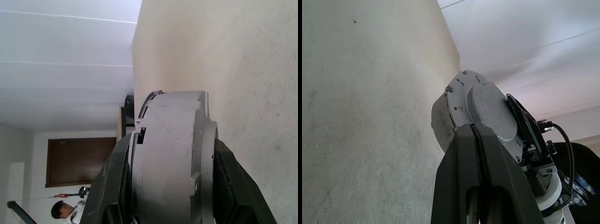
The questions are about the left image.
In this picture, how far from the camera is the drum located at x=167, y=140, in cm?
7.2
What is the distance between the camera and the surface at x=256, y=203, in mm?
58
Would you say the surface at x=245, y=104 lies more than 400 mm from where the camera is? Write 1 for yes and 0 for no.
0
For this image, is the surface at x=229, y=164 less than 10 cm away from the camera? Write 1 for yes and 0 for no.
1
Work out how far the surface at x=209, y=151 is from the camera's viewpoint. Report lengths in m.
0.074
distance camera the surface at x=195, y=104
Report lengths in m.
0.080
